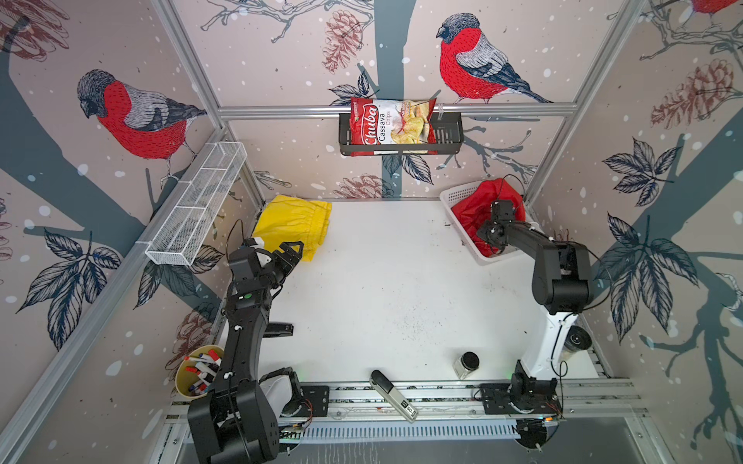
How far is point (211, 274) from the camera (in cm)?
95.4
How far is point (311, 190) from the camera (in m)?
1.260
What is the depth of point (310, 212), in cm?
112.8
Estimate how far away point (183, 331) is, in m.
0.802
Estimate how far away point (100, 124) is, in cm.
58.6
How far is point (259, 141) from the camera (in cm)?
107.9
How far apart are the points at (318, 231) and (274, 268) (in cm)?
37.9
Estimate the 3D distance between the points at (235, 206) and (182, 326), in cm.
49.9
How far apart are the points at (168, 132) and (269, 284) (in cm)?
51.6
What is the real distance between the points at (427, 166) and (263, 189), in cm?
73.0
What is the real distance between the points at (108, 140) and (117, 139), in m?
0.022
